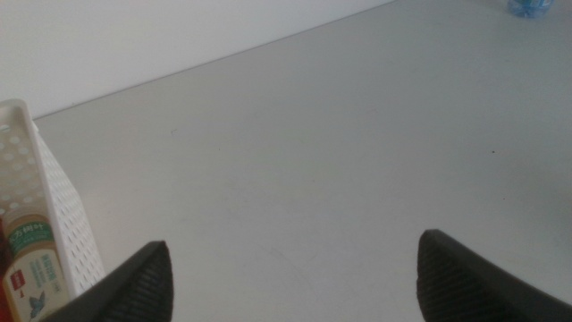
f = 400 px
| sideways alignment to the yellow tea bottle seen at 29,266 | left by 23.6 centimeters |
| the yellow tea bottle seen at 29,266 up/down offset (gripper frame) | down by 14.9 centimeters |
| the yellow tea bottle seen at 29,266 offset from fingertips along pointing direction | 20.9 centimeters |
